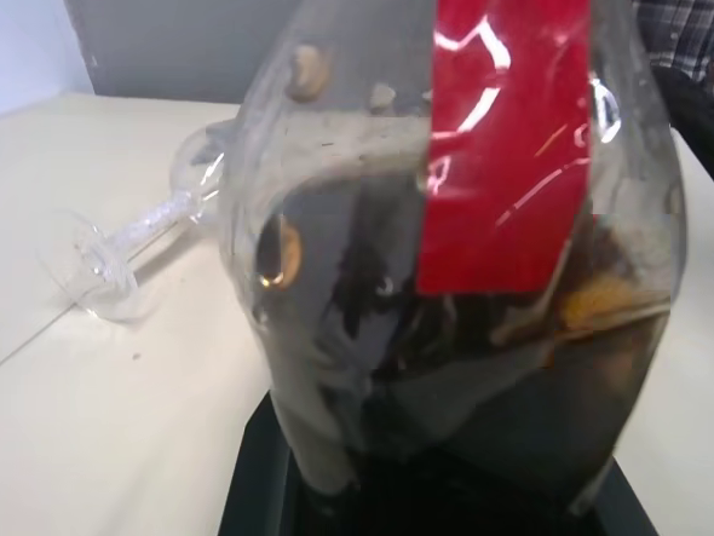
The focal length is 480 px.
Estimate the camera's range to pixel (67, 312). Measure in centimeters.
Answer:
28.3 centimeters
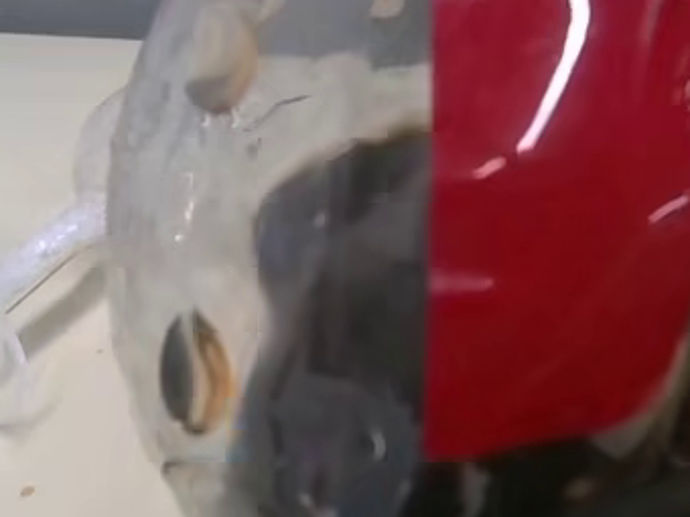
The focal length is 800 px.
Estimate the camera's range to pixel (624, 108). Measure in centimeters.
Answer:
9.0 centimeters
